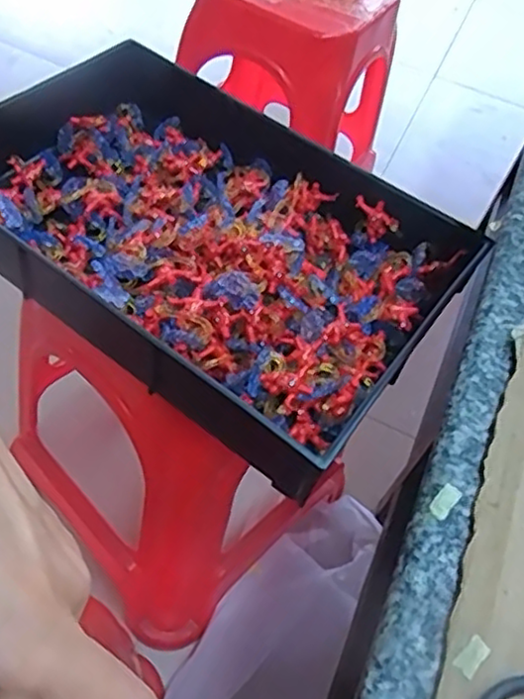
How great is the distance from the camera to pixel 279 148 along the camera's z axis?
73.5cm

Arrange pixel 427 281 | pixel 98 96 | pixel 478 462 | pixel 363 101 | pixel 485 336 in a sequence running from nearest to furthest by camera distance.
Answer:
pixel 478 462
pixel 485 336
pixel 427 281
pixel 98 96
pixel 363 101

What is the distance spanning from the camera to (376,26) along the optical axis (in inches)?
46.75

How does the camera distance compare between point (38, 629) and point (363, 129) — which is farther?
point (363, 129)

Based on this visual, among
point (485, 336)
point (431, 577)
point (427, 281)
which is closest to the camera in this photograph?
point (431, 577)

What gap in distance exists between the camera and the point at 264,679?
0.899 m

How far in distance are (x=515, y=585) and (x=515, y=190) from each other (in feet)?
0.905

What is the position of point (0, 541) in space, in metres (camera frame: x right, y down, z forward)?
(-0.069, 0.051, 0.177)

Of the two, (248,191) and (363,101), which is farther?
(363,101)

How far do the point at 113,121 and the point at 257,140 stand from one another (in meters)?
0.176

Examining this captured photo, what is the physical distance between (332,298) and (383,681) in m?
0.418

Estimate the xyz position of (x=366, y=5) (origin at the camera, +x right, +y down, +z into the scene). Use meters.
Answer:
(0.191, -0.624, 1.187)

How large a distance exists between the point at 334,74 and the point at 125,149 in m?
0.478

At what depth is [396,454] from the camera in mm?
1208

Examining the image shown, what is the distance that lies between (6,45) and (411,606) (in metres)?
2.023

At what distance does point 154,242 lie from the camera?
62.8 cm

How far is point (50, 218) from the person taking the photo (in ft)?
2.189

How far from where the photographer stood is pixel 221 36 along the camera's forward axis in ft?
3.766

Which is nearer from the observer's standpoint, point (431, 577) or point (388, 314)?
point (431, 577)

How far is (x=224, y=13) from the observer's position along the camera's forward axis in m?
1.120

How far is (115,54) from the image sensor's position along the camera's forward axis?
0.799m

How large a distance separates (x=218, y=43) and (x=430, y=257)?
0.703 meters

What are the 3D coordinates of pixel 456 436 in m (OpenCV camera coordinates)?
(0.090, 0.040, 0.317)
